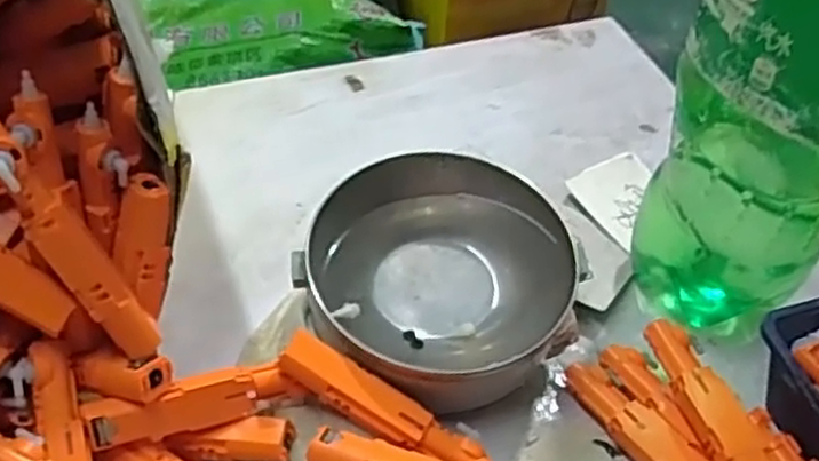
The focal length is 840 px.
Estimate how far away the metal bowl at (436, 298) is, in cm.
47.1
